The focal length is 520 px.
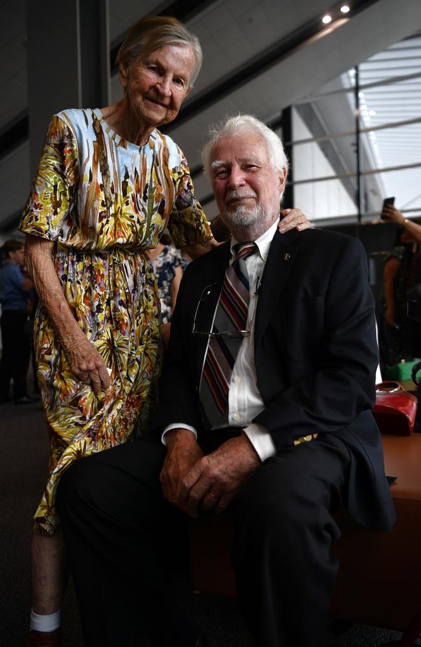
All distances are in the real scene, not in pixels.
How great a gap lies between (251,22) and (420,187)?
4.48 metres

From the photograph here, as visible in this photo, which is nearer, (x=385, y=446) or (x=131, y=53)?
(x=131, y=53)

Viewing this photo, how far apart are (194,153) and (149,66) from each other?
34.5ft

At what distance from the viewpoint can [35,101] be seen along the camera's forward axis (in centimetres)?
335

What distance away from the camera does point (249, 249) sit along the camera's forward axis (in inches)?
64.4

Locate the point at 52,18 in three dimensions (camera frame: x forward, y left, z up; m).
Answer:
(3.21, 0.98, 1.90)

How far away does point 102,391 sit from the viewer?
1.51 metres

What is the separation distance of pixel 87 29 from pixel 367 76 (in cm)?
920

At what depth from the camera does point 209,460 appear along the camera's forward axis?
1.28m

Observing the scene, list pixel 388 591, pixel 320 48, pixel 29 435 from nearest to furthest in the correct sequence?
pixel 388 591 → pixel 29 435 → pixel 320 48

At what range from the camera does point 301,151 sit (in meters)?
11.7

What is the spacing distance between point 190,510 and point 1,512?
176 cm

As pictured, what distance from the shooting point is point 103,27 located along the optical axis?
3.34 metres

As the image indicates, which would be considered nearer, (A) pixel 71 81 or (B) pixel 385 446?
(B) pixel 385 446

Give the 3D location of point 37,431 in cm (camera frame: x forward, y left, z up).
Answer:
(450, 150, -94)

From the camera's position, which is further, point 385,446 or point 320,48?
point 320,48

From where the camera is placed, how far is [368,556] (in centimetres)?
131

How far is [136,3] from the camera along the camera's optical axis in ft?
22.7

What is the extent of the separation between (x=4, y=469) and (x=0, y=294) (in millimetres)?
2925

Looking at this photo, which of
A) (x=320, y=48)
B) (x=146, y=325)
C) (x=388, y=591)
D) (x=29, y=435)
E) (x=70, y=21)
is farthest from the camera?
(x=320, y=48)

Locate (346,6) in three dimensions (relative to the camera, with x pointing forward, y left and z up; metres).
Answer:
(8.99, -2.37, 5.51)

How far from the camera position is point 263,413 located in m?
1.30

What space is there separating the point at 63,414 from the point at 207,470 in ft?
1.54
